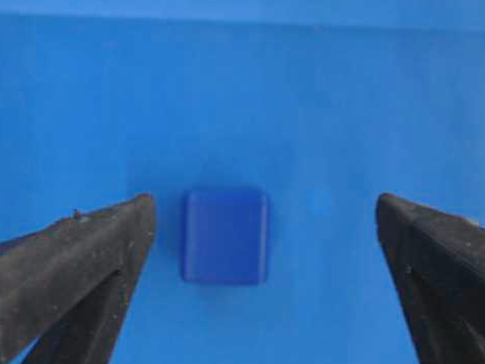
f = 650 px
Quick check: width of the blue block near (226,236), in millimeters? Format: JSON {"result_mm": 38}
